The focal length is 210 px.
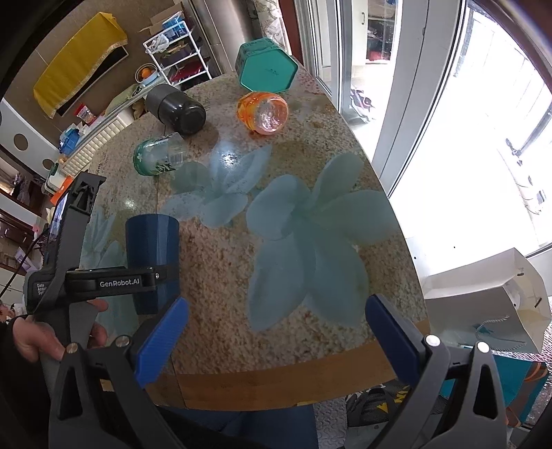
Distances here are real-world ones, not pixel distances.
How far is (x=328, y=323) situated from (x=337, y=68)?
109.5cm

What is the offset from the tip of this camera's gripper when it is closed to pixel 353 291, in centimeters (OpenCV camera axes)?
(7.9, 2.4, 8.2)

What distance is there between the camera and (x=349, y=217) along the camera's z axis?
23.7 cm

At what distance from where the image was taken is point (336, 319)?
20.6 cm

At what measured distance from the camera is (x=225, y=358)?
8.29 inches

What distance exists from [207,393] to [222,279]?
0.15 metres

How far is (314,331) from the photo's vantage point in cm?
20.6

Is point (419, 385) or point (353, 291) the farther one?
point (353, 291)

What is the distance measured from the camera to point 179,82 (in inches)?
45.43

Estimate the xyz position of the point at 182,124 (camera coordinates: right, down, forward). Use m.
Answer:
(-0.157, -0.181, 0.287)

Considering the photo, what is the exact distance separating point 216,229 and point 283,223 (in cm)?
8.6

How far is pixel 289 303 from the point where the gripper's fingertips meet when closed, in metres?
0.10

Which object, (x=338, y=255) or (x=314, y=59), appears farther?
(x=314, y=59)

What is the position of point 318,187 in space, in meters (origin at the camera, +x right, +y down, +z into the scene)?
(0.050, -0.058, 0.256)

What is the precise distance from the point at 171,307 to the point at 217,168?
24.5 cm

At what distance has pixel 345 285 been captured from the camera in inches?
8.47

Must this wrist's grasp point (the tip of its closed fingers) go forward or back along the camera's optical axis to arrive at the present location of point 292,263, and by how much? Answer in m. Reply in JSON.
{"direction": "forward", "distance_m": 0.104}

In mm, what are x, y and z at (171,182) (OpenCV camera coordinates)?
(-172, -84, 305)

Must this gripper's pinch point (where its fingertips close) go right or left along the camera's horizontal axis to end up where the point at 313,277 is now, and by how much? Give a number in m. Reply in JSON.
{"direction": "right", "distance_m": 0.037}

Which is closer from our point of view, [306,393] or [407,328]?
[407,328]

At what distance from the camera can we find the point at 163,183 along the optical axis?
1.012 feet

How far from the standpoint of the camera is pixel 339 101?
38.50 inches

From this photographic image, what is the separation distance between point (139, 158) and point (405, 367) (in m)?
0.38

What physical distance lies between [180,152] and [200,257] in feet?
0.56

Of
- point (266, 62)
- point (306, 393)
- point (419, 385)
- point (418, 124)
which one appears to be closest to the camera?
point (419, 385)

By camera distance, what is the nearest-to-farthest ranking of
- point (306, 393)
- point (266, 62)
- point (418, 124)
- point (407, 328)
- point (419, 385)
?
point (419, 385), point (407, 328), point (306, 393), point (266, 62), point (418, 124)

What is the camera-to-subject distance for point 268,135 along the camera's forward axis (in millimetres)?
297
